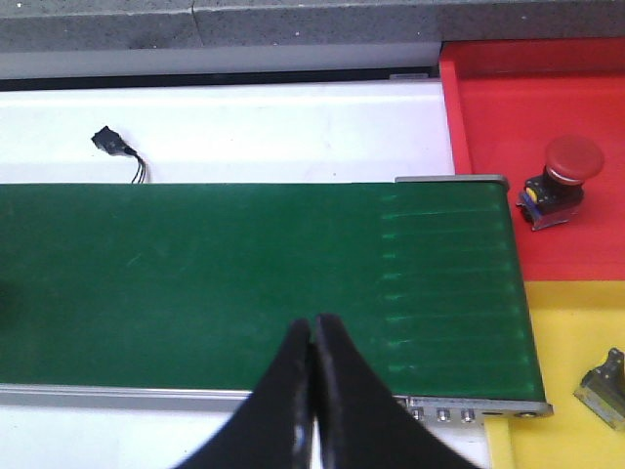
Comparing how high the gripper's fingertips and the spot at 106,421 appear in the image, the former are higher.
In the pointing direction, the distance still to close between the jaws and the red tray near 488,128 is 34.0 cm.
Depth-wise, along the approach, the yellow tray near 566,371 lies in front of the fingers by 16.9 cm.
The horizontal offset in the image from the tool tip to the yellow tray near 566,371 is 17.1 cm right.
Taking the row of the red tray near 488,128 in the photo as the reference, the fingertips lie below it.
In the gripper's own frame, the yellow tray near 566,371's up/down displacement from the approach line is 13.6 cm down.
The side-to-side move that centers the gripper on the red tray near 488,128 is 16.3 cm right.
